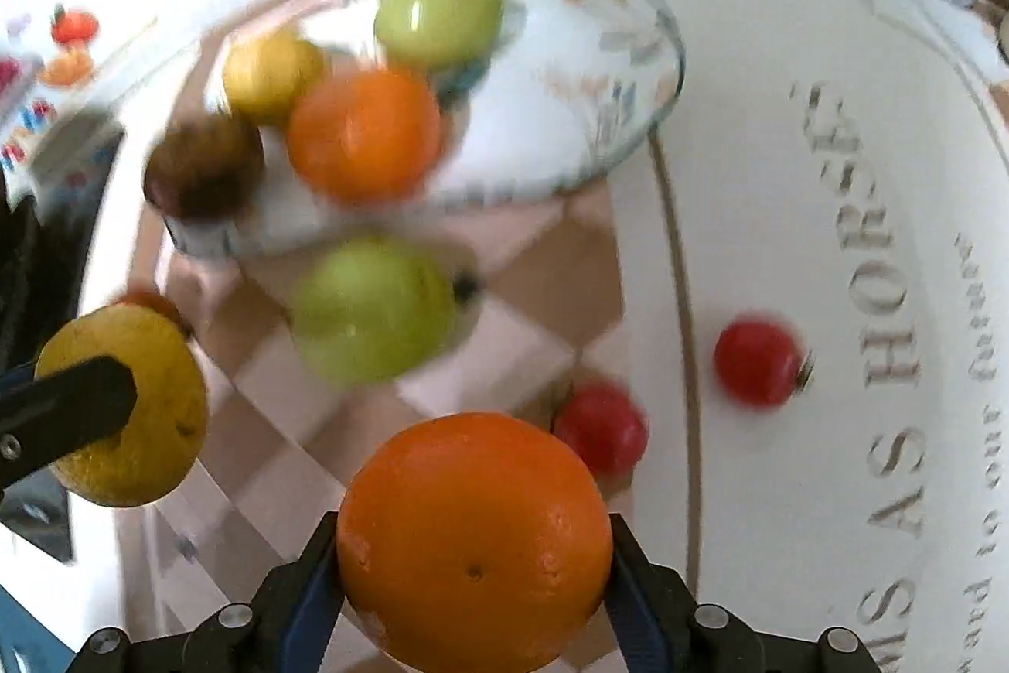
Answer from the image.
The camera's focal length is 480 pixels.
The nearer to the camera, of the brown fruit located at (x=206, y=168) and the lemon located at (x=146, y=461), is the lemon.
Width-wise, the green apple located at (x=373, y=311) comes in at 5.6 centimeters.
